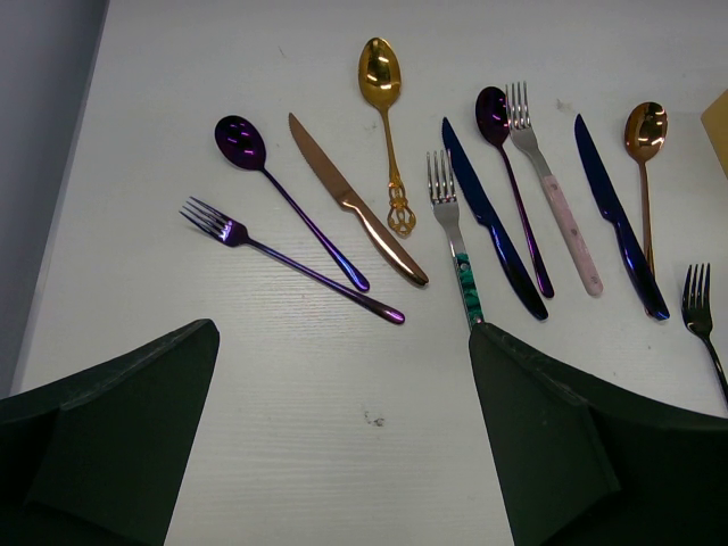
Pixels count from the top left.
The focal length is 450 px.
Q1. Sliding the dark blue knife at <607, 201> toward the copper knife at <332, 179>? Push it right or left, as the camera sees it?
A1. Left

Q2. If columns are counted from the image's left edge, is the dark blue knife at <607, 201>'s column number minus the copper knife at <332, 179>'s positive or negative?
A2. Positive

